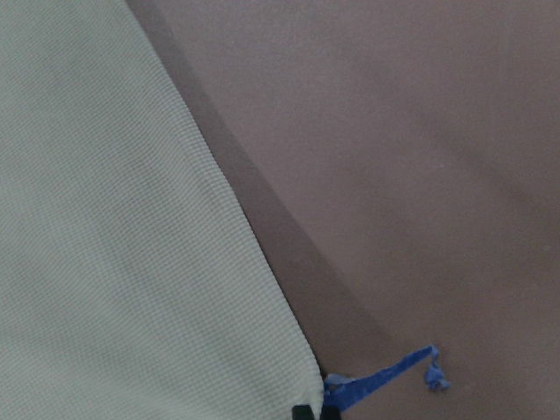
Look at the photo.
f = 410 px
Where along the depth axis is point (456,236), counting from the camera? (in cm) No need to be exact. It's 17 cm away.
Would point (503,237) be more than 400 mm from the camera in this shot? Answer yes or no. No.
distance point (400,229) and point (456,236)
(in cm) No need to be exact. I get 2 cm.
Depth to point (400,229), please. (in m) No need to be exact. 0.18 m or so.
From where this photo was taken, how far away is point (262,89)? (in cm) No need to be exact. Looks like 19 cm.
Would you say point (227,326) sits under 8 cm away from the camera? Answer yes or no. No.
